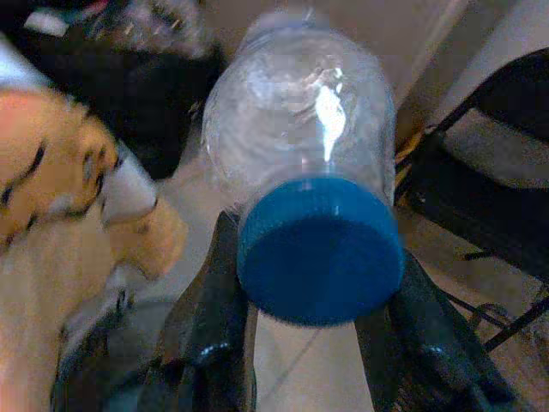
* **range to the spot at pixel <262, 308>:** 3 inches
* **estimated 3D distance, the spot at pixel <297, 116> to the spot at pixel <52, 372>:** 14 inches
* **closer to camera (the spot at pixel <111, 208> vs the spot at pixel <205, 291>):** the spot at pixel <205, 291>
* **the spot at pixel <263, 43> camera depth:** 4 inches
* **farther of the spot at pixel <297, 116> and the spot at pixel <52, 372>:** the spot at pixel <52, 372>
* **real distance the spot at pixel <263, 43> to the spot at pixel <262, 308>:** 3 inches
* **the spot at pixel <33, 161> z distance from camera:** 10 inches
